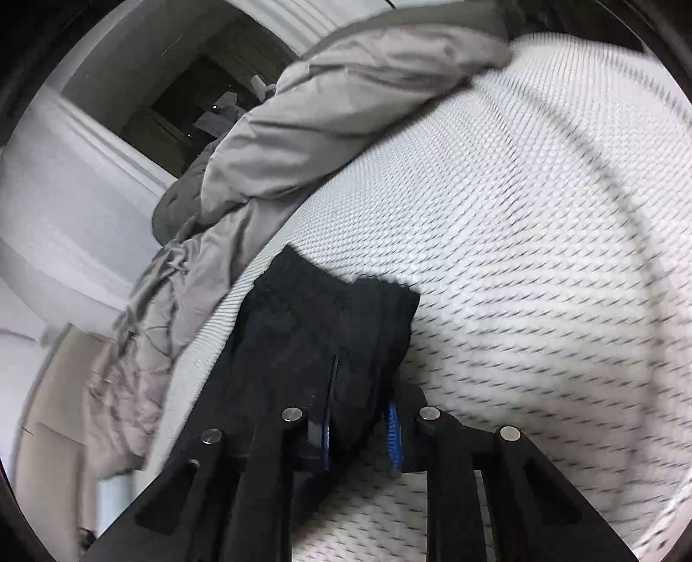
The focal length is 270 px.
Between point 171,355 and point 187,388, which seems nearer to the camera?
point 187,388

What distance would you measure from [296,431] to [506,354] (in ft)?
0.333

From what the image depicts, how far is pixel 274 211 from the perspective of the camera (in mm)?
471

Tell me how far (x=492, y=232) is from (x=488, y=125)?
0.134m

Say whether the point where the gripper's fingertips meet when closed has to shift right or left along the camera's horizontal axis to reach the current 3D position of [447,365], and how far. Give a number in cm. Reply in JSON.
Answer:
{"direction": "right", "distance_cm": 4.8}

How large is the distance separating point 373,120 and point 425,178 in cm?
17.5

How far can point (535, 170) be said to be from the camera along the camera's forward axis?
141 mm

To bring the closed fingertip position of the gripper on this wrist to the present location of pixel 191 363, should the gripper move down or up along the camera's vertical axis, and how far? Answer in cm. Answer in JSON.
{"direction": "down", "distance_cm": 10.6}

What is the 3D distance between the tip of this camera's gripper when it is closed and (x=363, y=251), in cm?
12.8

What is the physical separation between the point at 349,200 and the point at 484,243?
0.195 metres

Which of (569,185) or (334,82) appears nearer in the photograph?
(569,185)

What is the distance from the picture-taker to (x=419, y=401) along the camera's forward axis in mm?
89

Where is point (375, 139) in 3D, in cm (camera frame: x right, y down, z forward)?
(3.1, -24.1, 36.2)

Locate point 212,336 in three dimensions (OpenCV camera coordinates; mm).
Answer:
(-270, 76, 452)

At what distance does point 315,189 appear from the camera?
439mm

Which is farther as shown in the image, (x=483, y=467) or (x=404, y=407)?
(x=404, y=407)

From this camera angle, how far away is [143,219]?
126.8 cm

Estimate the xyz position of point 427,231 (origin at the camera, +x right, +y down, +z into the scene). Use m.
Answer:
(0.054, -0.048, 0.191)

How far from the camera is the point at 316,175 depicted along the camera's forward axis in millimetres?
404

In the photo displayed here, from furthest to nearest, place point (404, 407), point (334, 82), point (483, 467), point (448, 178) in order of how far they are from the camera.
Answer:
point (334, 82) > point (448, 178) > point (404, 407) > point (483, 467)

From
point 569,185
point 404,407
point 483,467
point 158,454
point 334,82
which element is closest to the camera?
point 483,467

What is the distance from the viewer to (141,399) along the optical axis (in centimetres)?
55.6

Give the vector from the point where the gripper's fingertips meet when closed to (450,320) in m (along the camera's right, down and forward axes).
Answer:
(0.054, -0.023, 0.020)

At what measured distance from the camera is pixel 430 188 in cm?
21.2

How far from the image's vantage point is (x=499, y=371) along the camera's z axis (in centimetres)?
11.3

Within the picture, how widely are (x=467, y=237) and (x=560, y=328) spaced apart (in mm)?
88

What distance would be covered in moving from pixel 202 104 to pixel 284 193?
365.3 centimetres
